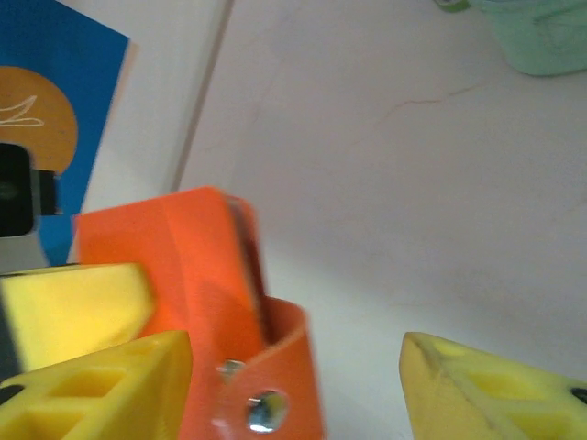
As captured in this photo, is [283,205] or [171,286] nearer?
[171,286]

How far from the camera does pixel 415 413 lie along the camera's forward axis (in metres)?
0.086

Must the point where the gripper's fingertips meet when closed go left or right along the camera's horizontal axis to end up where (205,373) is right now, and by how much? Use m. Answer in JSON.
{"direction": "left", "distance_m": 0.025}

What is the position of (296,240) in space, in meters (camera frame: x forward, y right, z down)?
(0.370, 0.005, 0.021)

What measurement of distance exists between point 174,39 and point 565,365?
67.9 centimetres

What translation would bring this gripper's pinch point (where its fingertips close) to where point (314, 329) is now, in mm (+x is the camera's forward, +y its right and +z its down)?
(233, 19, 66)

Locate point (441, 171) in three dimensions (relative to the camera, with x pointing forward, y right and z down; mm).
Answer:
(267, 111, -36)

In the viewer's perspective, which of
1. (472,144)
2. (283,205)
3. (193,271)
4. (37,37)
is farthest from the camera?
(37,37)

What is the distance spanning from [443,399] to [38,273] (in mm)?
112

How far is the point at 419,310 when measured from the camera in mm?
257

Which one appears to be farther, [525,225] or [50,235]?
[50,235]

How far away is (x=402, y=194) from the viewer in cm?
28.8

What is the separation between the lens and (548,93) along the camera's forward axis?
0.734ft

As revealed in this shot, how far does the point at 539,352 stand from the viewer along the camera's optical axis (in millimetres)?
200

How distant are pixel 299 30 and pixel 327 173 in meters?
0.212

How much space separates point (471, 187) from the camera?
24.7 centimetres

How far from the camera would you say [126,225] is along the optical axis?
10.9 cm

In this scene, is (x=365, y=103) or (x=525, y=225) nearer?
(x=525, y=225)

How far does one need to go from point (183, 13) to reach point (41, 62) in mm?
243

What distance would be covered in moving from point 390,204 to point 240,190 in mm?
231

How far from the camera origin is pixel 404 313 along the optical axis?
26.5 centimetres

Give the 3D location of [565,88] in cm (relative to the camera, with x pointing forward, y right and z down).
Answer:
(21.7, 16.7, -8.0)

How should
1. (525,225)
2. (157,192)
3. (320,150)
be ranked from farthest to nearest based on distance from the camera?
(157,192) → (320,150) → (525,225)

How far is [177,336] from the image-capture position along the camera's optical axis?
8.6 centimetres

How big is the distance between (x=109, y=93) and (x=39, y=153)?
14.0 centimetres

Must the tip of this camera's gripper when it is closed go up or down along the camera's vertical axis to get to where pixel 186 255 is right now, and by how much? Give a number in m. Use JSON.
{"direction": "up", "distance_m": 0.024}

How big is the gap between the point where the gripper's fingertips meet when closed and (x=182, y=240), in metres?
0.042
